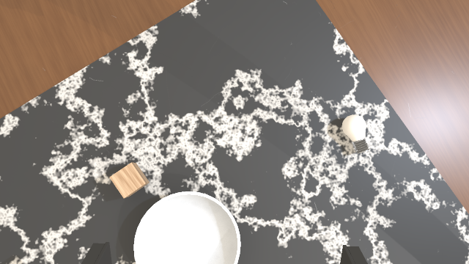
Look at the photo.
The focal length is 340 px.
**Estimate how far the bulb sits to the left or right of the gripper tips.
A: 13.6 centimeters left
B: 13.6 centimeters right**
B

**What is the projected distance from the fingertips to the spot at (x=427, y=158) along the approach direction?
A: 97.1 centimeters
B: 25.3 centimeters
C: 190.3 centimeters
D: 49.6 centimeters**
B

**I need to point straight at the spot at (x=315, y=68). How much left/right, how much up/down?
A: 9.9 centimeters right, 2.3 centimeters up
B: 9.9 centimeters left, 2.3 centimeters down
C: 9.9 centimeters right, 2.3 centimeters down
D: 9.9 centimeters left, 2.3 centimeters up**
A

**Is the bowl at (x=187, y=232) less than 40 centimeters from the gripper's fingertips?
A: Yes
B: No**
A

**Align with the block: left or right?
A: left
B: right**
A

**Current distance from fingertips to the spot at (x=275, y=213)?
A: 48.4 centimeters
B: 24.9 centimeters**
B

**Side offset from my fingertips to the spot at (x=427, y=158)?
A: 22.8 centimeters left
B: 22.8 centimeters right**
B

